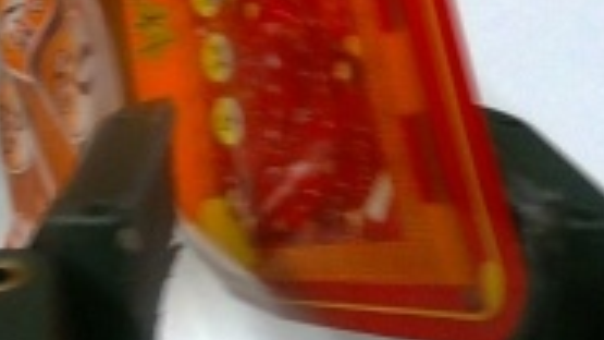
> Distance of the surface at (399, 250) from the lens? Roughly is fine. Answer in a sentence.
The surface at (399, 250) sits about 10 cm away.
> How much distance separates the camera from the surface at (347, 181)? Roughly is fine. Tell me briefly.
Maybe 11 cm.
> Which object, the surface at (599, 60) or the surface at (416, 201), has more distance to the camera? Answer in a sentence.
The surface at (599, 60) is the farther one.
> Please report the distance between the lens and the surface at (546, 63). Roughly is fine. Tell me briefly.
Around 34 cm.
